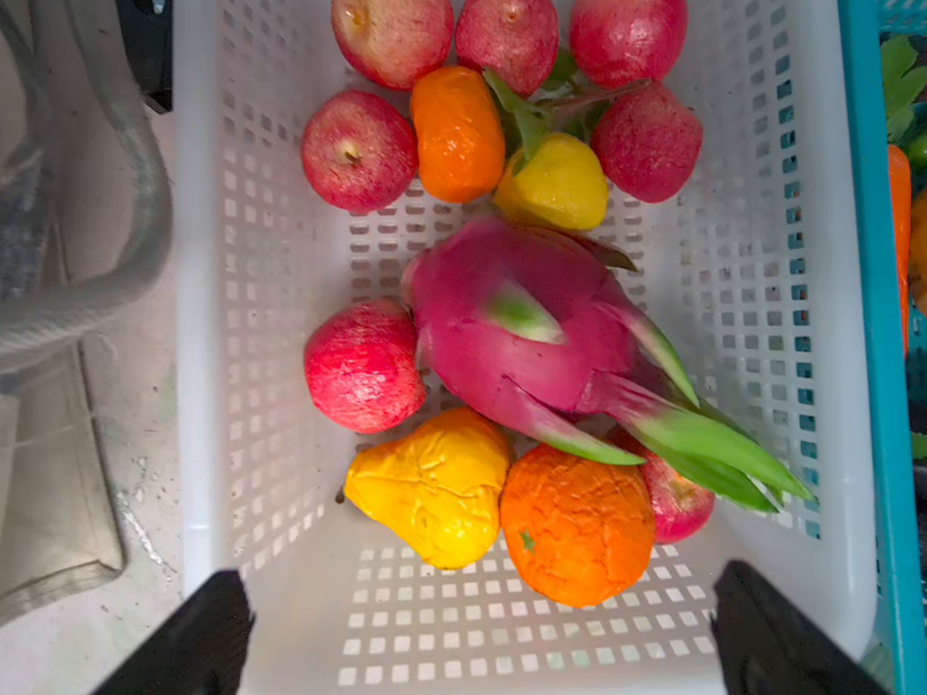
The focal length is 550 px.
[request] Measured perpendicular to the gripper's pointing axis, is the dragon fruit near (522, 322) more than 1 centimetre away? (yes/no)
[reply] Yes
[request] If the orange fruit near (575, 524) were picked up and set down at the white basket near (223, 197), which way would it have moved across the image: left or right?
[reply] Left
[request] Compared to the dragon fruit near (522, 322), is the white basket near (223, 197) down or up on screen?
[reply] Up
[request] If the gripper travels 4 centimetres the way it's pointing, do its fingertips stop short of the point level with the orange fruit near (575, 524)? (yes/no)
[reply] Yes
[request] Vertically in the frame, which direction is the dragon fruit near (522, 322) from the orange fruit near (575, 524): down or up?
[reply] Up
